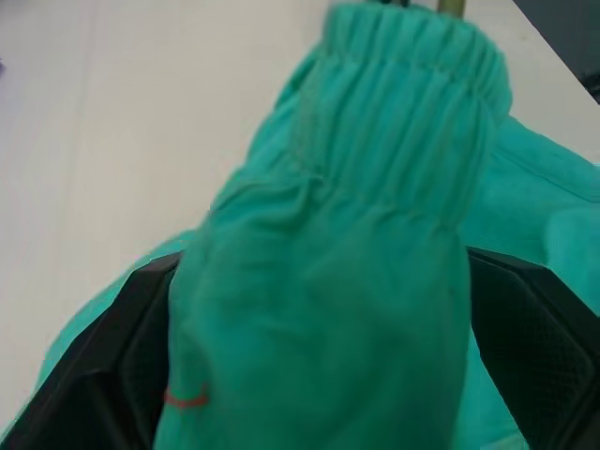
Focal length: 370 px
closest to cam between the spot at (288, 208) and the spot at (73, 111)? I'd say the spot at (288, 208).
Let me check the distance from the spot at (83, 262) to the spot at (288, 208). Best guess: 25.4 cm.
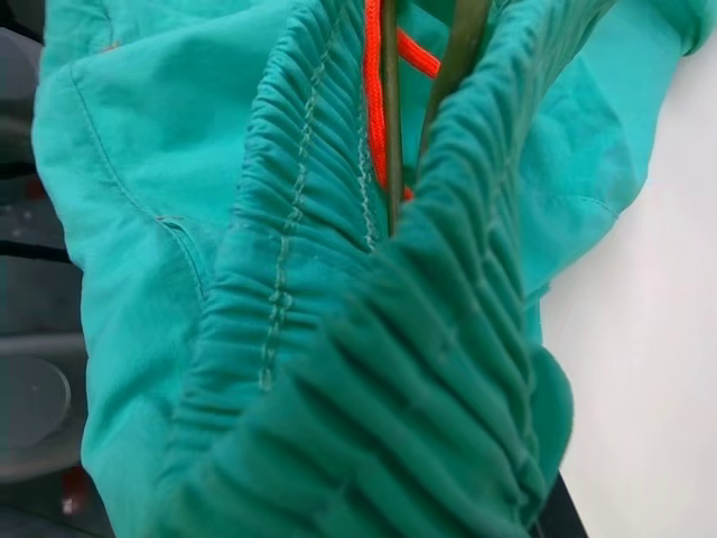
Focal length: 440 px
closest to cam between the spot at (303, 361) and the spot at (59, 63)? I'd say the spot at (303, 361).
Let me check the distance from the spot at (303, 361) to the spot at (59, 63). Best guess: 13.0 cm.
